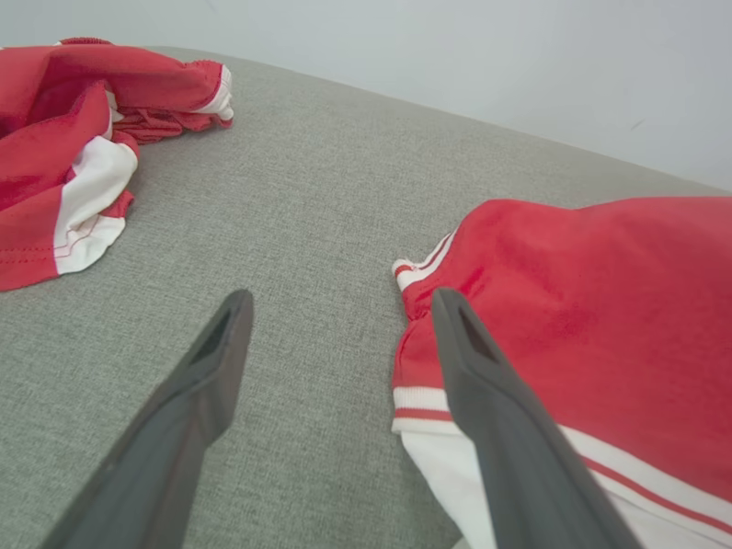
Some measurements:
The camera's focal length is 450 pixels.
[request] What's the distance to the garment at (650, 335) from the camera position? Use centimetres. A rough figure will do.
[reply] 21 centimetres
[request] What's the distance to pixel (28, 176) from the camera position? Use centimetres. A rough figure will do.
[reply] 19 centimetres
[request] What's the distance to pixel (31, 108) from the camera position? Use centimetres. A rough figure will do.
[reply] 21 centimetres
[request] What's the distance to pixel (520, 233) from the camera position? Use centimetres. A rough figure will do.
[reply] 22 centimetres
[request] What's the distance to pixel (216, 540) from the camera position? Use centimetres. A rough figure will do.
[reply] 14 centimetres
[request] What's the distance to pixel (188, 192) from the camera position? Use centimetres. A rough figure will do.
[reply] 24 centimetres
